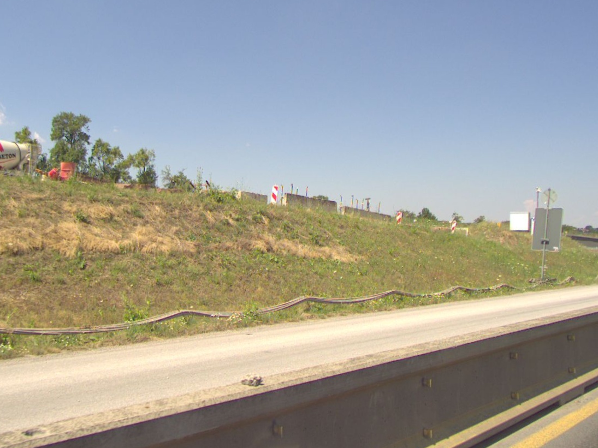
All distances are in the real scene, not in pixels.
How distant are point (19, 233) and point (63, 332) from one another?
5.69 metres

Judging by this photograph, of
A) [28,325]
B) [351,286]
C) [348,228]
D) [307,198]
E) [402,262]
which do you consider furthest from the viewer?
[307,198]

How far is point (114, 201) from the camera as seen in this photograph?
1747 centimetres

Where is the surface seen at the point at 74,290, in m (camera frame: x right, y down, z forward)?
(-5.17, 1.46, 11.86)

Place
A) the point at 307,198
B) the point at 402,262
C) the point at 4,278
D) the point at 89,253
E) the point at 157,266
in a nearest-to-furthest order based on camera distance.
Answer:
the point at 4,278 → the point at 89,253 → the point at 157,266 → the point at 402,262 → the point at 307,198

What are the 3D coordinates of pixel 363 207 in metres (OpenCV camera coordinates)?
(3.55, -0.88, 31.59)

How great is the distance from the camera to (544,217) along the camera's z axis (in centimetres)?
2859

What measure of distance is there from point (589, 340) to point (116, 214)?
44.7 ft

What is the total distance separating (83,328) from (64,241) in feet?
19.0

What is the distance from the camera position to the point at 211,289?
579 inches

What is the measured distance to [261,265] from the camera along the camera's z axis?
17.5 meters

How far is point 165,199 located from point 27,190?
5.13 meters

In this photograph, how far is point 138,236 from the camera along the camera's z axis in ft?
51.5

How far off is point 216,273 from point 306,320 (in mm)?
4764

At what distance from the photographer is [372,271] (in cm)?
2163

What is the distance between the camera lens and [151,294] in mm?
13084

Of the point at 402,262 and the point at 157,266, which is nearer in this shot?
the point at 157,266

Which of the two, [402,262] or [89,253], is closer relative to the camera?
[89,253]

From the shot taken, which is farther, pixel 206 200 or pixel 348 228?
pixel 348 228

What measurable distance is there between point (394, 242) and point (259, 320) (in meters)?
17.5

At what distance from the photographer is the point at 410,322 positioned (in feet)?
36.7

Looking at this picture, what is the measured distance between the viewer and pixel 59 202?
15.7 m

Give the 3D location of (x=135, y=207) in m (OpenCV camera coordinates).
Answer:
(-5.47, -0.57, 17.57)
